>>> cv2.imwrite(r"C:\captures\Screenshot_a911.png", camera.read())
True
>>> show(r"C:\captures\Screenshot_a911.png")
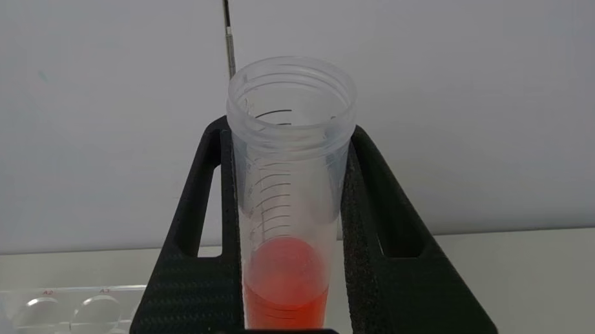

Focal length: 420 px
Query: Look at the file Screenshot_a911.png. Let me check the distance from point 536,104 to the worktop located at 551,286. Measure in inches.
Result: 6.2
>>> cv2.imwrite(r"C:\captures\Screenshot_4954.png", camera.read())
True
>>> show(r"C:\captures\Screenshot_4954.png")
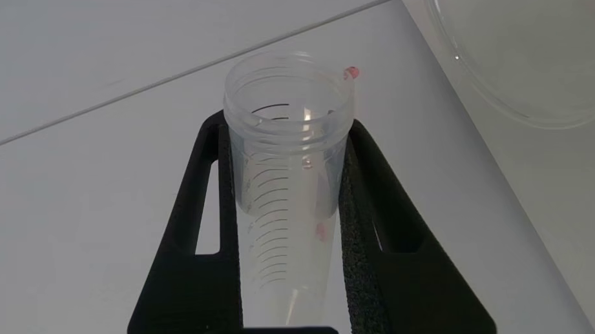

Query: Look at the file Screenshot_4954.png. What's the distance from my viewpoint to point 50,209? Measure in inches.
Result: 14.4
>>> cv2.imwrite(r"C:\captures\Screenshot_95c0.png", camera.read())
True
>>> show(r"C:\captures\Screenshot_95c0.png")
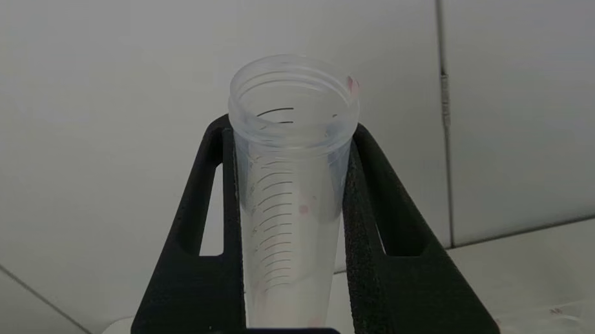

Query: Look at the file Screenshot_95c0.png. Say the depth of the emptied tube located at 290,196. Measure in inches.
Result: 4.5
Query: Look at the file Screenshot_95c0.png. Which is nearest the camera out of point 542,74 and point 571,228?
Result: point 542,74
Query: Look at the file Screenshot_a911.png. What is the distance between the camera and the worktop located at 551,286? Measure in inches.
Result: 15.1
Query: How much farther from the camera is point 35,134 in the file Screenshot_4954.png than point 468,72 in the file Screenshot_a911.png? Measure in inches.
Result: 2.7
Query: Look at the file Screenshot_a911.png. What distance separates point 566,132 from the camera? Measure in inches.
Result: 14.1
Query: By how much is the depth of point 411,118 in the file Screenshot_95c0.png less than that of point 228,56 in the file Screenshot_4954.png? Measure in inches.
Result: 3.8
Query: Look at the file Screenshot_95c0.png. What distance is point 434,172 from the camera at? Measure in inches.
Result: 13.9
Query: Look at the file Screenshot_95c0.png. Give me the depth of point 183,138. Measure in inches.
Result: 11.6
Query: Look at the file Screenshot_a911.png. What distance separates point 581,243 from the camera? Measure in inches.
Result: 16.6
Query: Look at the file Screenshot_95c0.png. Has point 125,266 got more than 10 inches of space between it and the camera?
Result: Yes
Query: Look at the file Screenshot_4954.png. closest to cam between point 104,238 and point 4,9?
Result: point 104,238
